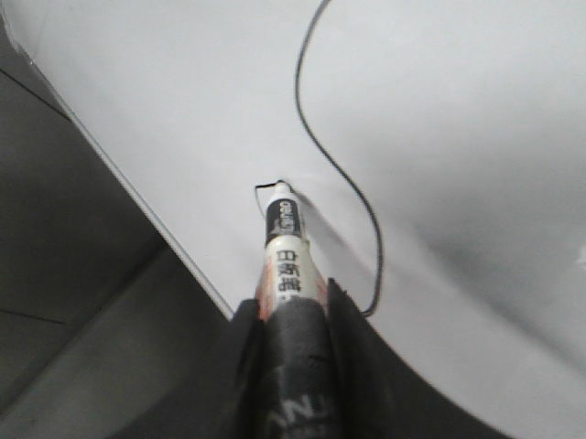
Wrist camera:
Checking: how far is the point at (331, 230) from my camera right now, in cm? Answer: roughly 19.4 cm
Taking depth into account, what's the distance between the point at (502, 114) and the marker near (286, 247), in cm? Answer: roughly 7.2 cm
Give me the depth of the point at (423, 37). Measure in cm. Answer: roughly 12.2 cm
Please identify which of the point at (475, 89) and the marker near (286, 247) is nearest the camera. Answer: the point at (475, 89)
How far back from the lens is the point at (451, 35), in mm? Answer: roughly 116 mm
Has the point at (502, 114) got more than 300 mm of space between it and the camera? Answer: no
